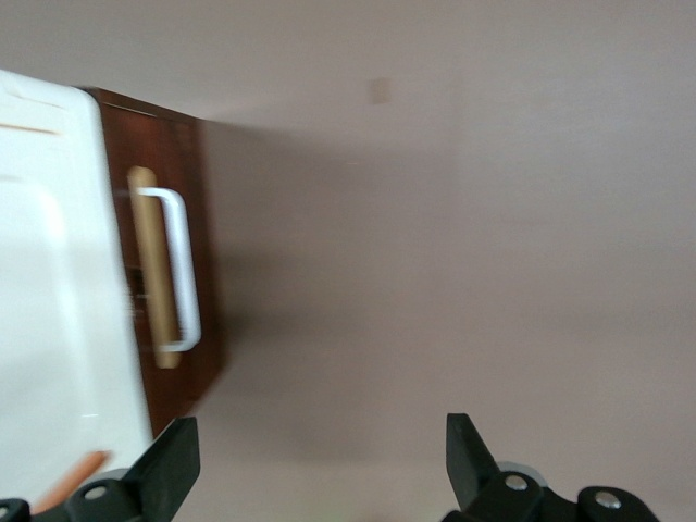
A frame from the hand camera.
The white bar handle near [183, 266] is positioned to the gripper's left.
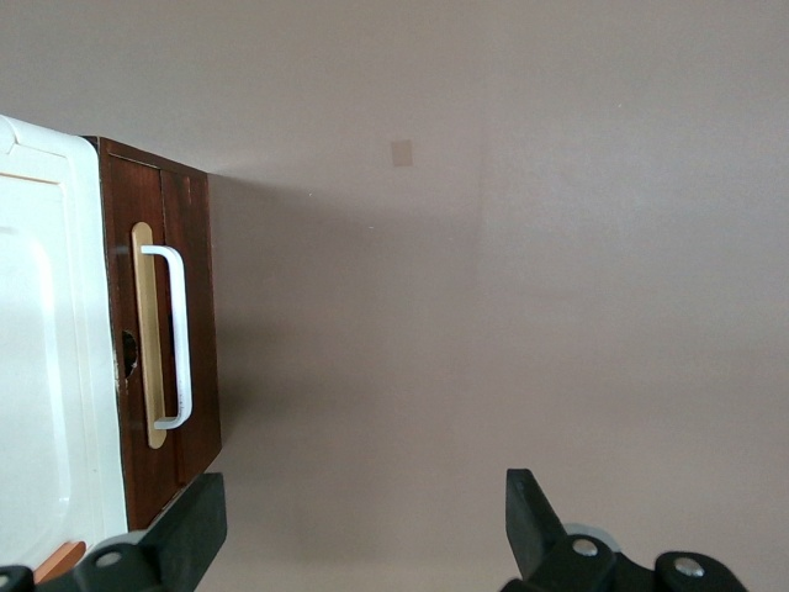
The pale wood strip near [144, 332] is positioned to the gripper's left.
